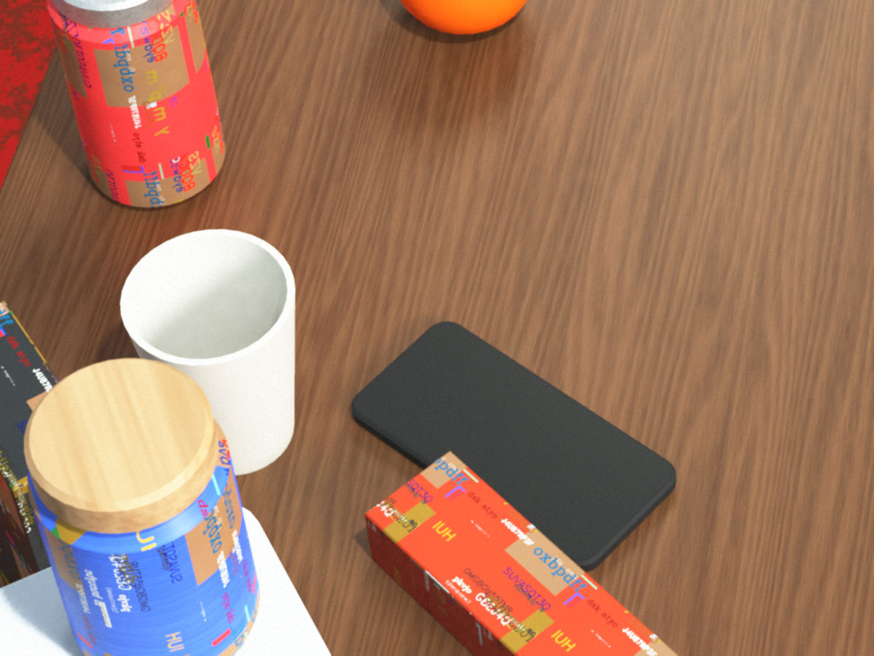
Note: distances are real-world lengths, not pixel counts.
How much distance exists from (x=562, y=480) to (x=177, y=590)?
0.42 metres

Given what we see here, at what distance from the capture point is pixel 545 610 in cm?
116.4

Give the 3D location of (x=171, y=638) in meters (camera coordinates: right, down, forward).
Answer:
(-0.081, 0.095, 0.859)

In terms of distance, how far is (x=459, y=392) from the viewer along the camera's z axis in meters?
1.27

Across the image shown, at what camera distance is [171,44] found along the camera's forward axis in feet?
4.23

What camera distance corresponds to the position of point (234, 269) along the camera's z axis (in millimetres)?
1242

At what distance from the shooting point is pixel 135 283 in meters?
1.22

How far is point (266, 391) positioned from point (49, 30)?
1.17 metres

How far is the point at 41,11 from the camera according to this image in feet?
7.70

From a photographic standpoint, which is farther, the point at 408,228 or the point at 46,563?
the point at 408,228

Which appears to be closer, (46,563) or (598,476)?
(46,563)

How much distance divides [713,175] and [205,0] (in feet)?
0.95

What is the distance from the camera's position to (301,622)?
2.938ft

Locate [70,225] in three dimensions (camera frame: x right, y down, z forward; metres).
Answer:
(-0.178, -0.050, 1.366)

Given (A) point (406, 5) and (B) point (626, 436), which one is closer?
(B) point (626, 436)

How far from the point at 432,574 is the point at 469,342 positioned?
14.9 cm

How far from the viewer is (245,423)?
122.9 cm

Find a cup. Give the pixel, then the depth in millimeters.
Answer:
(220,318), 1264 millimeters
